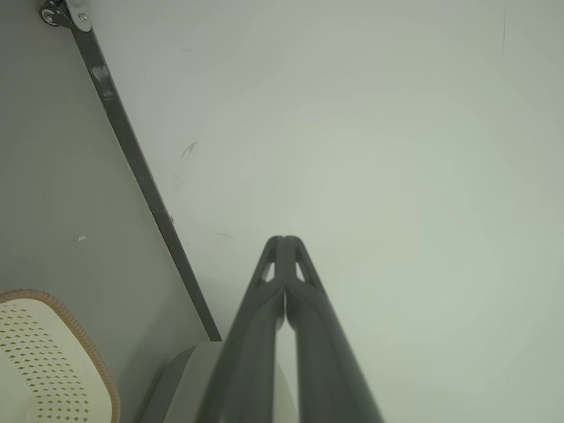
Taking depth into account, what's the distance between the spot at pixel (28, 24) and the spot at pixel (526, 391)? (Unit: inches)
72.0 in
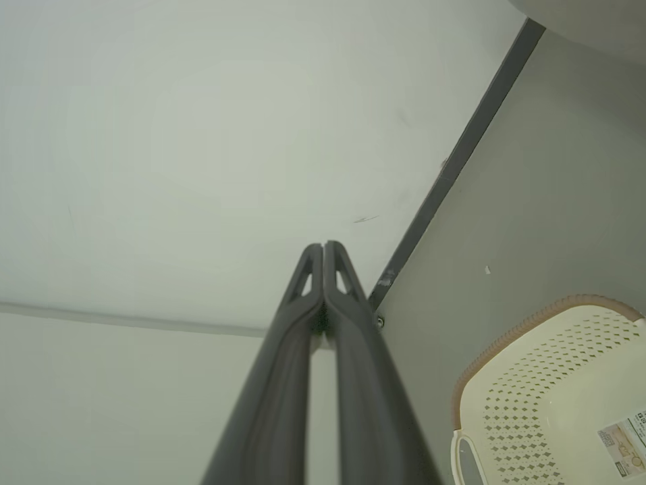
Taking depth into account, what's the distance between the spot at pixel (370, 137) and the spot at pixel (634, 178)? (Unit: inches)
16.6 in
